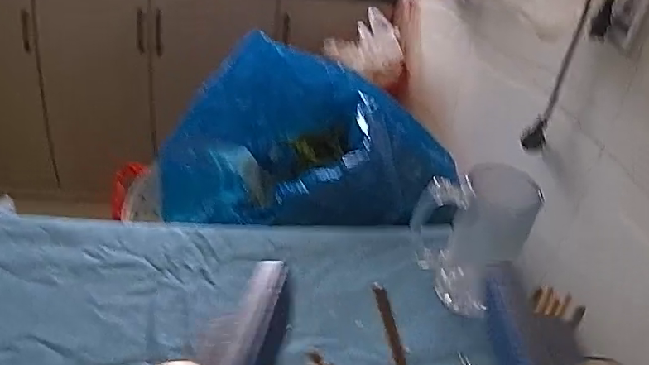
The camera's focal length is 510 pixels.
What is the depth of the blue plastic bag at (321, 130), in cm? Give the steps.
Physical size ≈ 41.6 cm
Endpoints: (175, 126), (430, 134)
Size in pixels = √((430 - 175)² + (134 - 126)²) = 255 px
Depth = focal length × physical size / size in pixels = 510 × 41.6 / 255 = 83.2 cm
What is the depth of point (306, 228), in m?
0.666
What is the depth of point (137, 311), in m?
0.450
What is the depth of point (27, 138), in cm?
136.9
